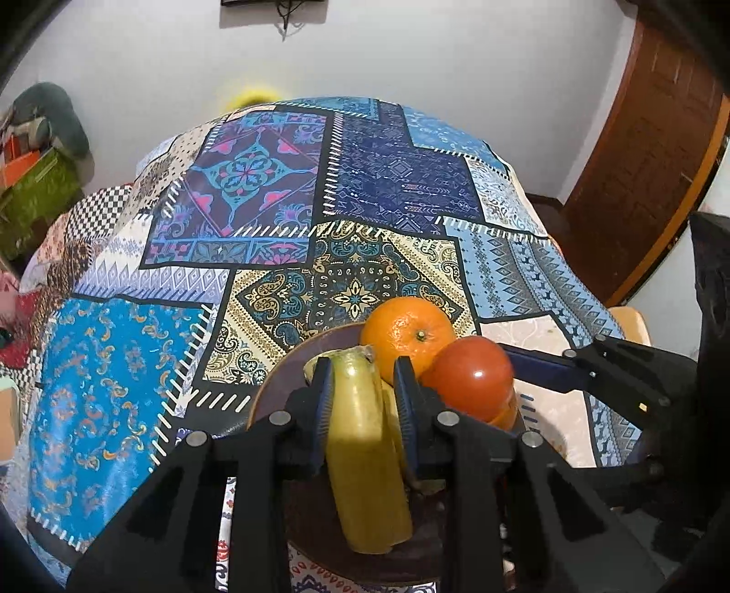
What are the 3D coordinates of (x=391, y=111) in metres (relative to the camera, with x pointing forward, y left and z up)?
(0.448, -0.048, 0.345)

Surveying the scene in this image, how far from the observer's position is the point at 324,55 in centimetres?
80.7

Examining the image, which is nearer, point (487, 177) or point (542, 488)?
point (542, 488)

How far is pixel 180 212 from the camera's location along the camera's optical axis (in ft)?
0.888

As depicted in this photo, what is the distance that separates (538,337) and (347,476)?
222 millimetres

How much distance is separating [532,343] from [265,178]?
1.131 feet

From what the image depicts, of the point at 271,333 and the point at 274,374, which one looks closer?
the point at 274,374

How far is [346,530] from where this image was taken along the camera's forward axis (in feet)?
0.325

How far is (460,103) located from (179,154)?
4.229 ft

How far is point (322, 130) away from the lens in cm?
34.6

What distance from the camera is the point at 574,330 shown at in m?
0.230

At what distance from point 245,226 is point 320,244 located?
8.6 centimetres

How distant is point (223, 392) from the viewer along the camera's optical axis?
0.551ft

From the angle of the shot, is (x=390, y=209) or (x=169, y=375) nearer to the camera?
(x=169, y=375)

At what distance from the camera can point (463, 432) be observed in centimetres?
7.0

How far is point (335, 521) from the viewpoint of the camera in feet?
0.390

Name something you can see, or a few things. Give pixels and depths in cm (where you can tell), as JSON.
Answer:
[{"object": "wooden door", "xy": [639, 160]}, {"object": "plate", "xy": [269, 392], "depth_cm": 16.2}, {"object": "tablecloth", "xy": [256, 192], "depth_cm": 29.4}, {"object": "yellow banana", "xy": [365, 456], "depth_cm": 11.3}]

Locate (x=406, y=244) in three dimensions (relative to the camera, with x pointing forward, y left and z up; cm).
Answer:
(29.1, -4.3, 5.2)
